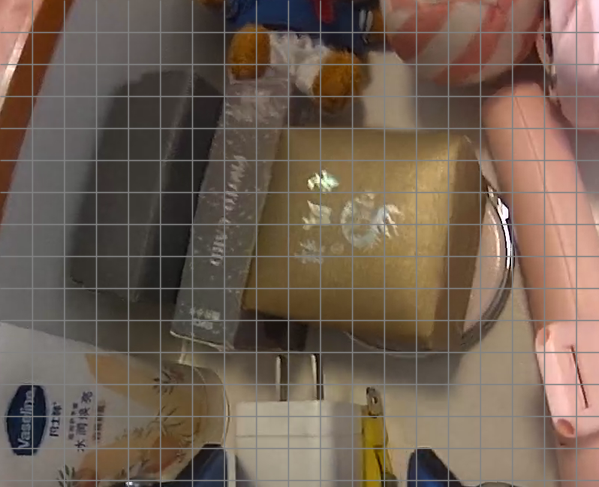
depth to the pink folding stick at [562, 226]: 16.2 cm.
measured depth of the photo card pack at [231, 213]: 17.4 cm.
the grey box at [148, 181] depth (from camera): 16.6 cm.
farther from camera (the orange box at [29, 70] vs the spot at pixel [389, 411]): The spot at pixel [389, 411].
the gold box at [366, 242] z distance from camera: 15.2 cm.
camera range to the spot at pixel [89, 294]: 18.6 cm.
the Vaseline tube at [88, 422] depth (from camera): 16.3 cm.
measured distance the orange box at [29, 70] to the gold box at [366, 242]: 11.3 cm.
